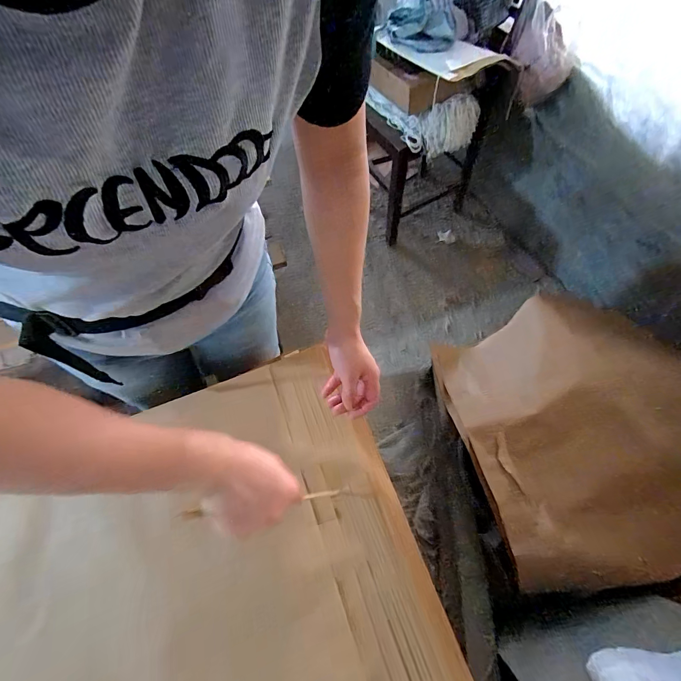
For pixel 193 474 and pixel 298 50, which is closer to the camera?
pixel 298 50

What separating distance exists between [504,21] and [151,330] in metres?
1.449

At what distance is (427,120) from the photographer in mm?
1090

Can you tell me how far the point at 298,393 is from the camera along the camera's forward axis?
1.829 feet

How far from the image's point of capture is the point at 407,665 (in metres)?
0.385

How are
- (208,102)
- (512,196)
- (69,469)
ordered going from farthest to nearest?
1. (512,196)
2. (69,469)
3. (208,102)

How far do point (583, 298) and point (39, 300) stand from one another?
145.2 centimetres

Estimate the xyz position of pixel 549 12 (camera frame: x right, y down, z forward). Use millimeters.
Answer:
(572, -898, 944)

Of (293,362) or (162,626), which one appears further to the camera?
(293,362)

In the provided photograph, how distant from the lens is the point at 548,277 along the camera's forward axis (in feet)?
4.282

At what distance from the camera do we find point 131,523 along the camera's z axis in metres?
0.457

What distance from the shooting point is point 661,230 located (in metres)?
0.905

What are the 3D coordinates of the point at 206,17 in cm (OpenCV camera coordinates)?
(-6.5, -15.7, 16.7)

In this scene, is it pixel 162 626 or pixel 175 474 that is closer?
pixel 175 474

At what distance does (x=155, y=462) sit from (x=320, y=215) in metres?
0.311

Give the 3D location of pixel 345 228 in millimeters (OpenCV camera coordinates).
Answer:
(6, -133, 409)

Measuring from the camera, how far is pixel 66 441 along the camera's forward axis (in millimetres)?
257

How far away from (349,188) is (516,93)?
108.0 cm

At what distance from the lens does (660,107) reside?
31.43 inches

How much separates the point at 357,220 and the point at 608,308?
3.725 ft

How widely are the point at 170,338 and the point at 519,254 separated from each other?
4.531 feet

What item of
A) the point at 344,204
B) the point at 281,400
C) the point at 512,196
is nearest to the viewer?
the point at 344,204

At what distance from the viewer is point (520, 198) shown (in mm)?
1365
